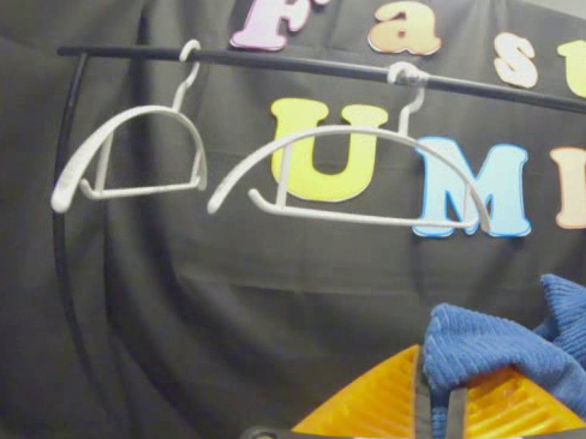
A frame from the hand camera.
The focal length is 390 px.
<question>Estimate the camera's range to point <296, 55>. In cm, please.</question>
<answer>101.2 cm</answer>
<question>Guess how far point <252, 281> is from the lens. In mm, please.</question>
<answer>922 mm</answer>
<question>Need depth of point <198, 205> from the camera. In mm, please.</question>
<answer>974 mm</answer>
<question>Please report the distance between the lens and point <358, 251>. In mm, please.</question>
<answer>876 mm</answer>
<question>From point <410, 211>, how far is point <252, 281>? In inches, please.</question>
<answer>16.6 in</answer>
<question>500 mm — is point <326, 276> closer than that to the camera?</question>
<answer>no</answer>
